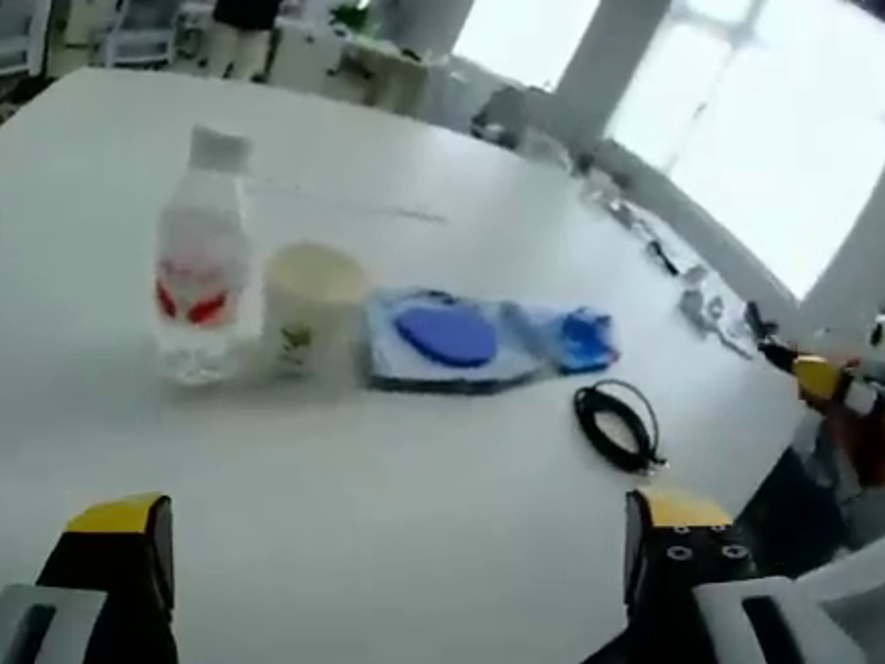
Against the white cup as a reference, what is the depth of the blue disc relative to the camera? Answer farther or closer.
farther
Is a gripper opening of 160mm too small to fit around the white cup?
no
